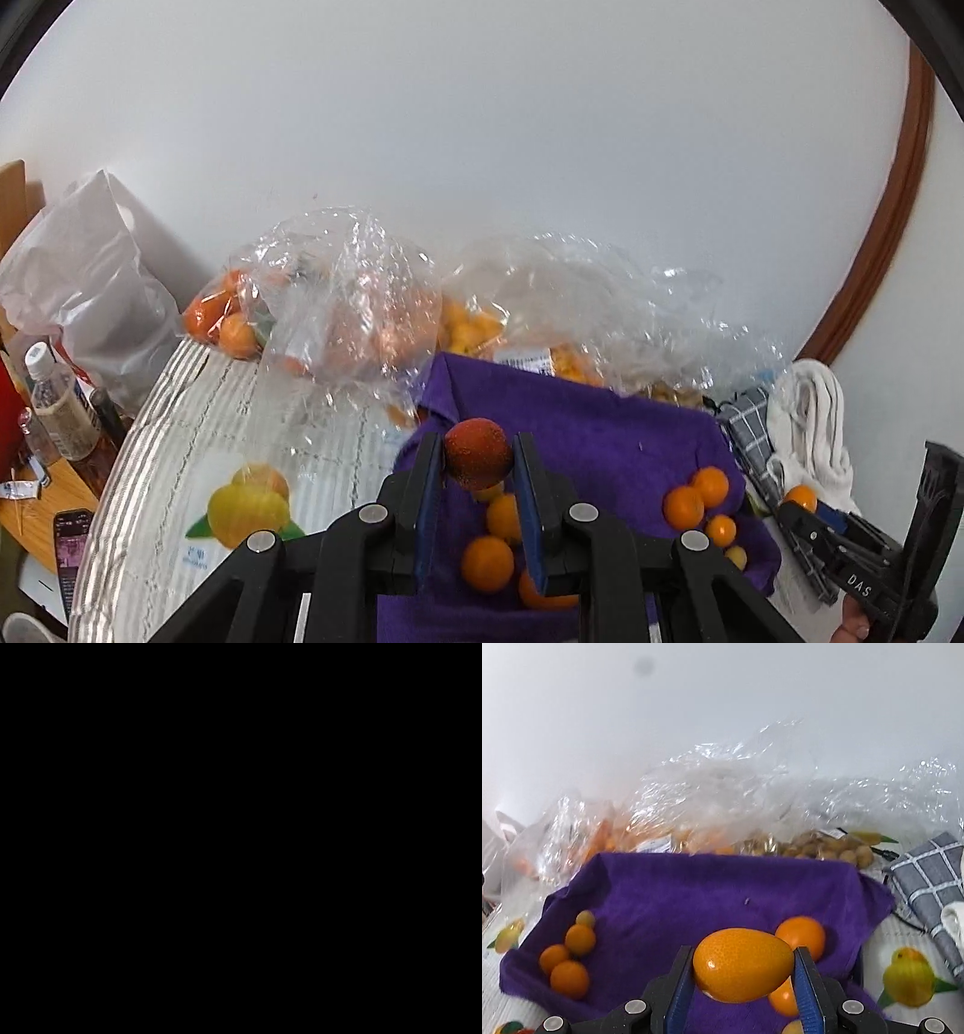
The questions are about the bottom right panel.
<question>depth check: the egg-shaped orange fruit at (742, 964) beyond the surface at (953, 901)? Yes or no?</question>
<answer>no</answer>
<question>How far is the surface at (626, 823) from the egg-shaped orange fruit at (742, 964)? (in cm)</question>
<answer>I get 32.2 centimetres.</answer>
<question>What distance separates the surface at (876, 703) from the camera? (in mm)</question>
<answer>300 millimetres or so.</answer>
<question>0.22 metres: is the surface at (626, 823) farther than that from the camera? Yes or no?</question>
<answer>yes</answer>
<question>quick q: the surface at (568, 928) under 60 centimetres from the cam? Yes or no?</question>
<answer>yes</answer>
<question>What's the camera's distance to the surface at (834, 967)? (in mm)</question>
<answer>It's about 192 millimetres away.</answer>
